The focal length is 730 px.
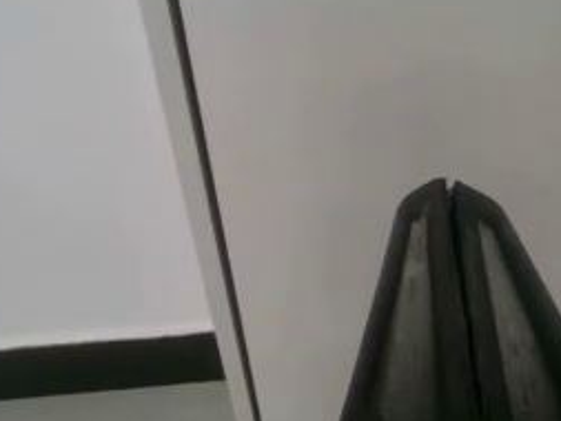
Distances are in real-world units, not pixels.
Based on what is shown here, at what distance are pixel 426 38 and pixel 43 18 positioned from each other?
1.160 ft

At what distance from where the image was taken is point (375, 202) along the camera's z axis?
26.6cm

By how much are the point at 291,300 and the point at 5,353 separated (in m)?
0.482

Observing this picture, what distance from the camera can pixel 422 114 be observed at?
0.243 meters

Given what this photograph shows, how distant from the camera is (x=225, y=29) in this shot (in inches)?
8.70

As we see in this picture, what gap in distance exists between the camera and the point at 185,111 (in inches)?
9.20

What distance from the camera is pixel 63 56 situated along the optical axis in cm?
52.6

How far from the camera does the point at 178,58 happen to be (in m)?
0.222

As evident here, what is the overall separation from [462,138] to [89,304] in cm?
49.0

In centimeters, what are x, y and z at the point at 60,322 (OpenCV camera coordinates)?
(-19.1, 10.1, 68.2)

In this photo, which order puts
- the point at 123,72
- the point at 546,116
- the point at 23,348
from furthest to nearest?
the point at 23,348 > the point at 123,72 > the point at 546,116

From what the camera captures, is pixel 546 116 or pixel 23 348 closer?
pixel 546 116

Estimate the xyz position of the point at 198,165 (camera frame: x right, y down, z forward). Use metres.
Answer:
(-0.026, -0.015, 0.247)

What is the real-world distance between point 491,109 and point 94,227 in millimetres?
436

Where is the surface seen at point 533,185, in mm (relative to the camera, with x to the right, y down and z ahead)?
(96, -10, 265)

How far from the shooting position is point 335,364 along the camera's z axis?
32.2 cm

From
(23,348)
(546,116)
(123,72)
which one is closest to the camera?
(546,116)

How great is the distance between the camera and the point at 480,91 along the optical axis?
0.783 feet

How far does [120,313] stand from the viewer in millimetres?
676

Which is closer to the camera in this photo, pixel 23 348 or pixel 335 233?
pixel 335 233

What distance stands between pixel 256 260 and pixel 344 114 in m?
0.070

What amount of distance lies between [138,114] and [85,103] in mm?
36
